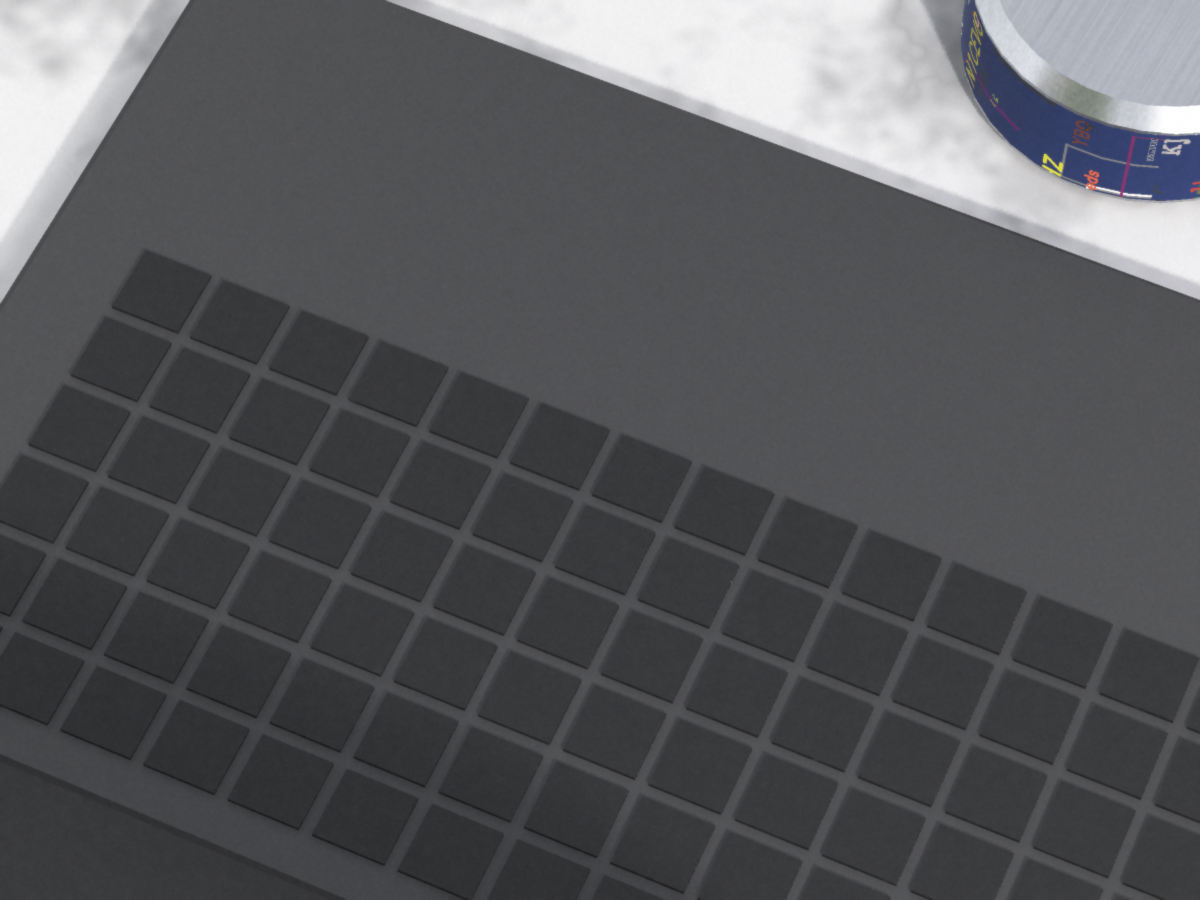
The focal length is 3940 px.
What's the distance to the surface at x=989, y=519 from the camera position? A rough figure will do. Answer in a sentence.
The camera is 33 inches from the surface at x=989, y=519.

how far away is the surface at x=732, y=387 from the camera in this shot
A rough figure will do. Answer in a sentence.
It's roughly 33 inches from the lens.

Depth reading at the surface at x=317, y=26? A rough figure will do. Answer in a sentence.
It's about 35 inches away.

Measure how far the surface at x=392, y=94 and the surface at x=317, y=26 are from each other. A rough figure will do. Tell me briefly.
Approximately 1 inch.

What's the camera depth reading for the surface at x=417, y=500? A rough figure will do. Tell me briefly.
Roughly 33 inches.

